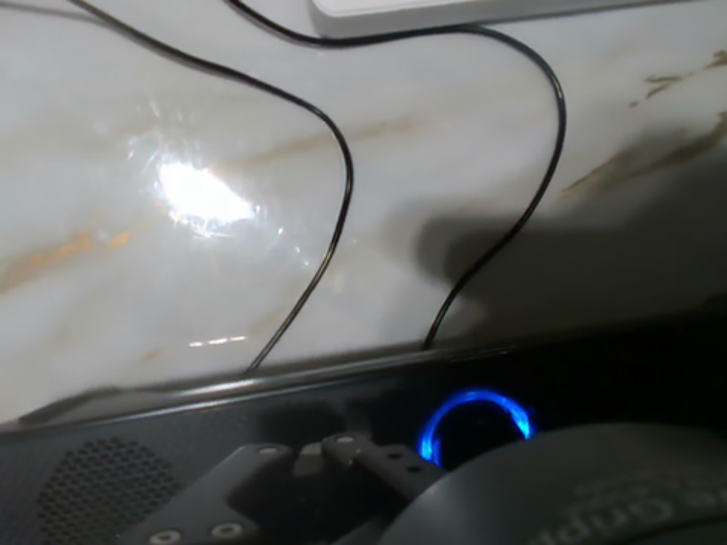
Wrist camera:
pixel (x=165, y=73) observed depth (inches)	10.1
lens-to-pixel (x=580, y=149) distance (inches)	10.7
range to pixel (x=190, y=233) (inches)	10.3
